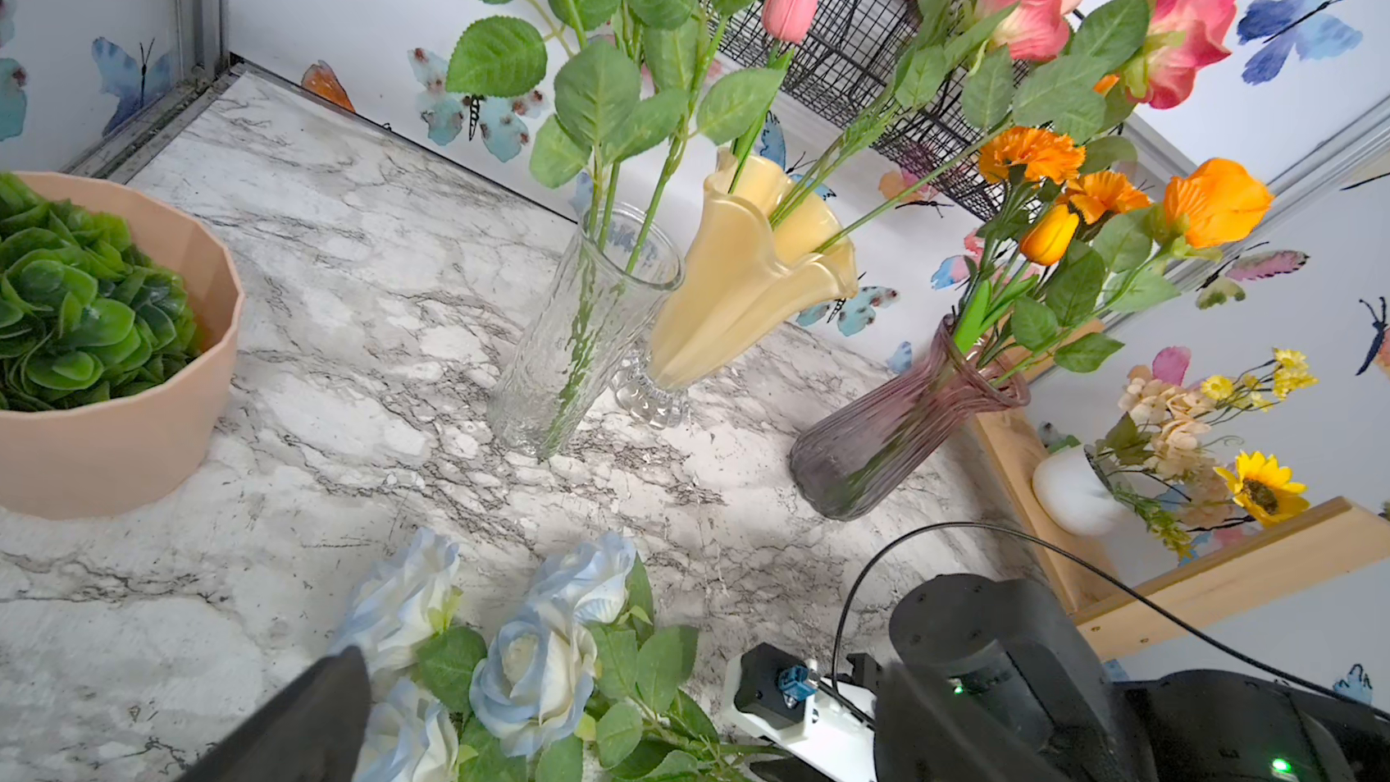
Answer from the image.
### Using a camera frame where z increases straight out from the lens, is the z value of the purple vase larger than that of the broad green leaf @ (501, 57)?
yes

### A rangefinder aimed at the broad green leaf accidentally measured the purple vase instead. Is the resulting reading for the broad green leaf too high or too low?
too high

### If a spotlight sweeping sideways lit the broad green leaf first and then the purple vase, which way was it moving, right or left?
right

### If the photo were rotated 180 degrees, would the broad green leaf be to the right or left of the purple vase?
right

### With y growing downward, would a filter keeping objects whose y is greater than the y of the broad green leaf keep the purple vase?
yes

